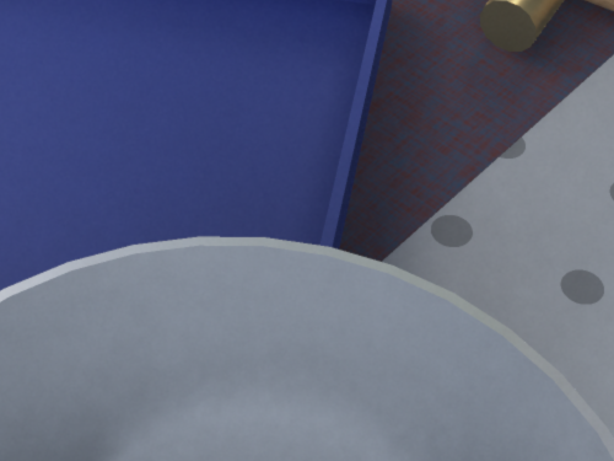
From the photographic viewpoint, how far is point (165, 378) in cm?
37.0

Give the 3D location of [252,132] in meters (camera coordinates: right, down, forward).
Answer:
(-0.022, -0.040, 0.511)

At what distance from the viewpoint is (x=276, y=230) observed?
478 mm

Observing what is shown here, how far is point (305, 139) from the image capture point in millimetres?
510

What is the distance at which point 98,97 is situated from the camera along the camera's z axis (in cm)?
52.2

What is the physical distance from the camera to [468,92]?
0.54m

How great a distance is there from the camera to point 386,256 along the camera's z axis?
1.561ft

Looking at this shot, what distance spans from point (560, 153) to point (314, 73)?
0.11m

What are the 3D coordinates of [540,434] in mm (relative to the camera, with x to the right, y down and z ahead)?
(60, 52, 321)

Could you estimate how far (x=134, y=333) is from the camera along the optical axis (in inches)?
13.80

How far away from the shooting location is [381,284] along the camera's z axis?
0.33m

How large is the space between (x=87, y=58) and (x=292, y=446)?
21.7cm

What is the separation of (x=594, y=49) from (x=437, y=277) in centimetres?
15.2

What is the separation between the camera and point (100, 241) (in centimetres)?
47.2

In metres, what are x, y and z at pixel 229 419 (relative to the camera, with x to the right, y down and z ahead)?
(-0.024, 0.059, 0.391)
